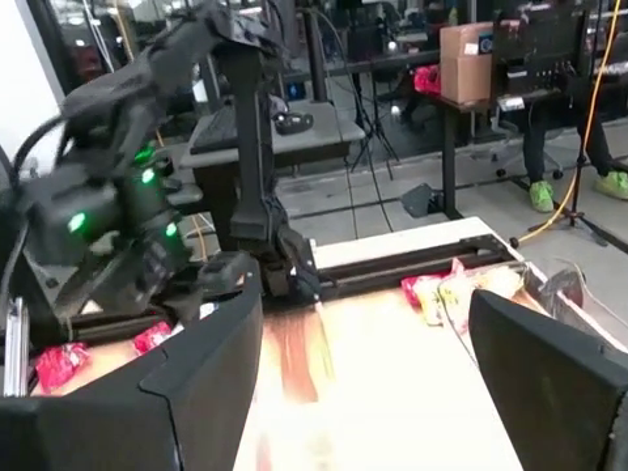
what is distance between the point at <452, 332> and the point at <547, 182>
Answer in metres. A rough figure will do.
2.5 metres

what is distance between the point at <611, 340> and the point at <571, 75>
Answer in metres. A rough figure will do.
2.0 metres

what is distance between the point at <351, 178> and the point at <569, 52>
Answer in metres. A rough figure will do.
1.9 metres

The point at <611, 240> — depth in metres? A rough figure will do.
2.2 metres

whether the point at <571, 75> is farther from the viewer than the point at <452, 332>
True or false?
true

